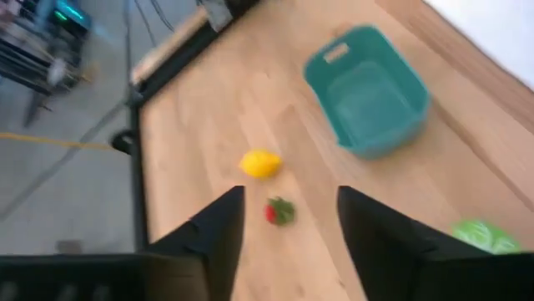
Turning the picture a quarter turn clockwise, is the light green round produce then above or below the teal tupperware?
[A] below [B] above
Answer:
[A]
If the arm carries something sideways from the teal tupperware to the light green round produce, which direction does it move across the picture, right or left?
[A] right [B] left
Answer:
[A]
If the camera may only move in a straight line, which of the light green round produce or the teal tupperware is the longer trip to bump?
[A] the light green round produce [B] the teal tupperware
Answer:
[B]
Suppose one were moved onto the camera's line of sight to the other, both keeping their distances. Which of the lemon or the light green round produce would do the blocking?
[A] the lemon [B] the light green round produce
Answer:
[B]
